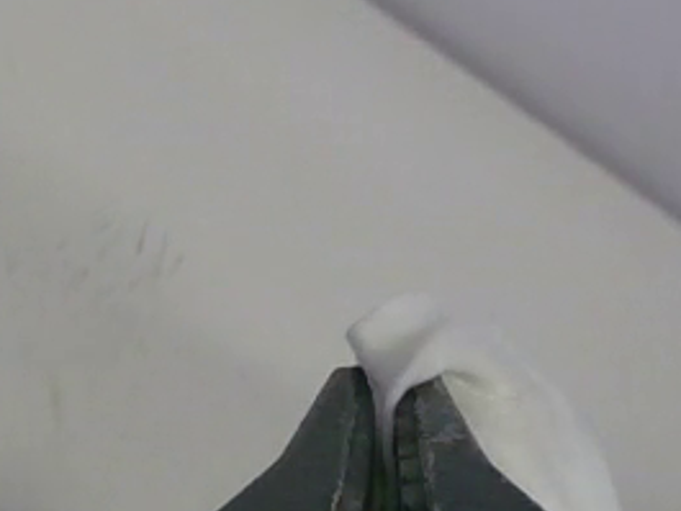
Give the depth of the surface at (104, 124) relative to the camera.
Answer: Approximately 551 mm.
what is distance of the surface at (291, 412) to the camera
Answer: Approximately 539 mm.
Would the surface at (363, 214) be farther from the viewpoint than the surface at (610, 240)? Yes or no?
Answer: No.
depth check: the surface at (101, 234) beyond the surface at (355, 91)? Yes or no?
Answer: No.
What's the spatial distance between the surface at (104, 124) and the surface at (355, 91)?
Answer: Approximately 158 mm.
What's the depth to the surface at (294, 422)?
Answer: Approximately 538 mm.
What's the as-the-crow-flies distance from the surface at (610, 240) to the surface at (291, 412)?
Answer: Approximately 272 mm.
